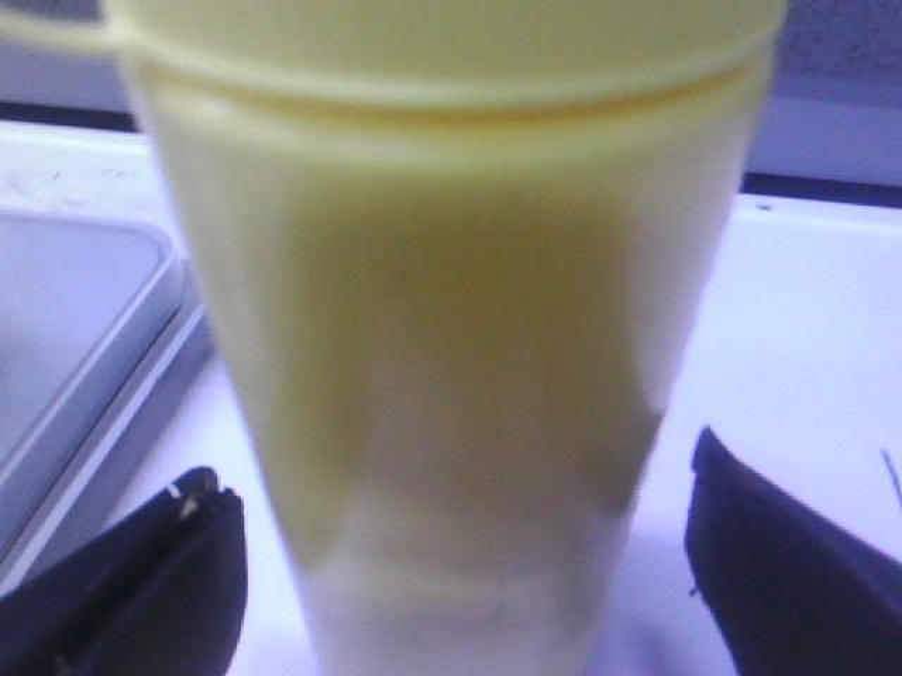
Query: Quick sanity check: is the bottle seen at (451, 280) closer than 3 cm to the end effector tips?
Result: no
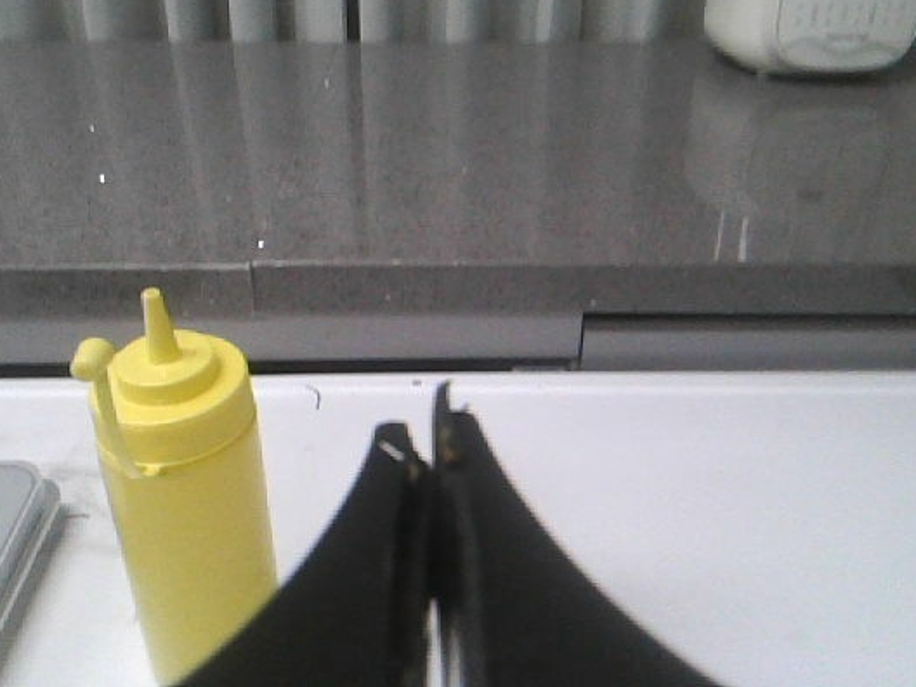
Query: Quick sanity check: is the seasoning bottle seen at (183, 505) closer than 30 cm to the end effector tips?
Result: yes
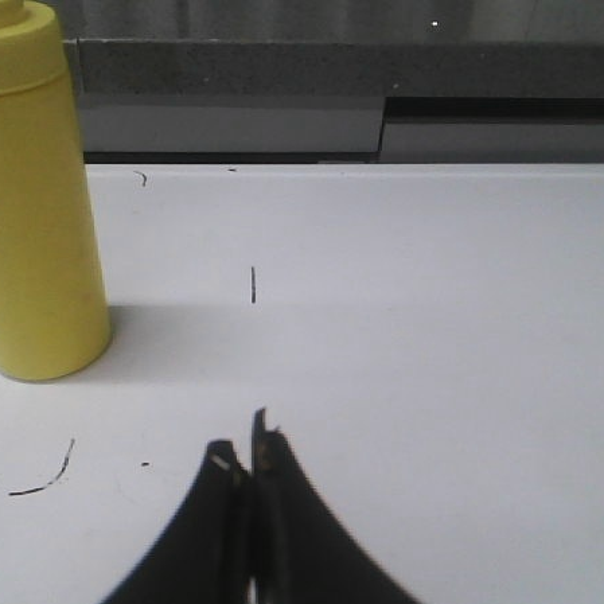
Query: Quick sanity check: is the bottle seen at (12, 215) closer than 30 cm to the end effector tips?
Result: yes
